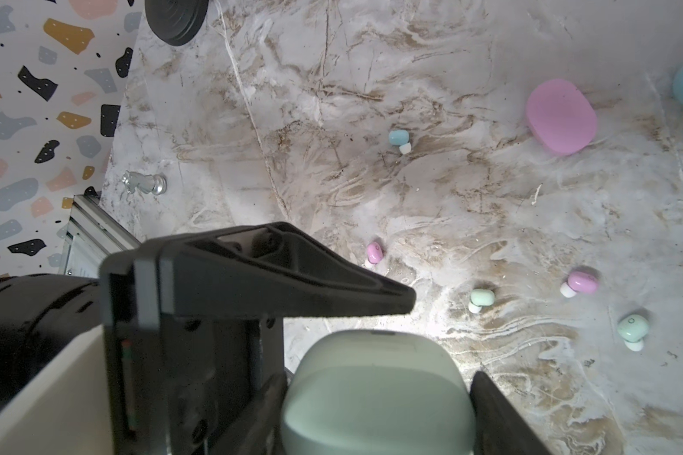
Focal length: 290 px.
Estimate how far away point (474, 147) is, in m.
0.283
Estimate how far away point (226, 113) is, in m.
0.397
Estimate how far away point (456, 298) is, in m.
0.295
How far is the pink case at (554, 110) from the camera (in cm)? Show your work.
Actual size ≈ 5.9 cm
Edges: (536, 87), (584, 146)
Size in the image = √((584 − 536)² + (146 − 87)²) = 76 px
Distance from the camera = focal length × actual size ÷ size in the image = 290 × 5.9 ÷ 76 = 22.5 cm
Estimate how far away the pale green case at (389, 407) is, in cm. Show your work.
Actual size ≈ 5.6 cm
Edges: (283, 407), (472, 407)
Size in the image = 472 − 283 = 189 px
Distance from the camera = focal length × actual size ÷ size in the image = 290 × 5.6 ÷ 189 = 8.6 cm
